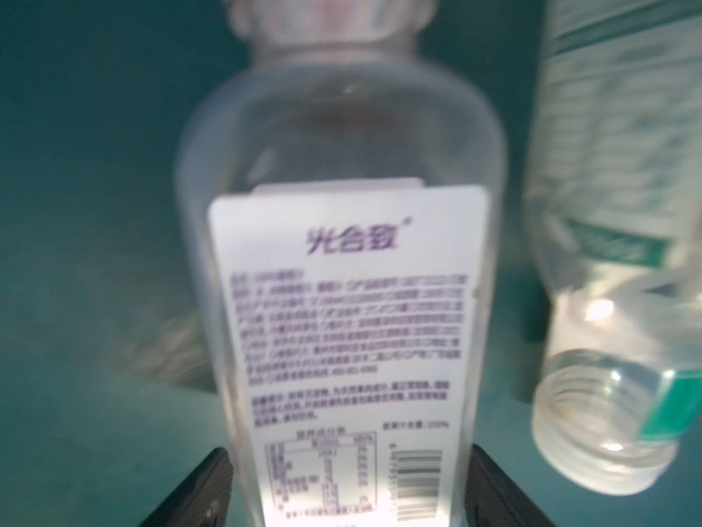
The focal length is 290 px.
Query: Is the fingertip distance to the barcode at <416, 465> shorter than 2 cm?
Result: No.
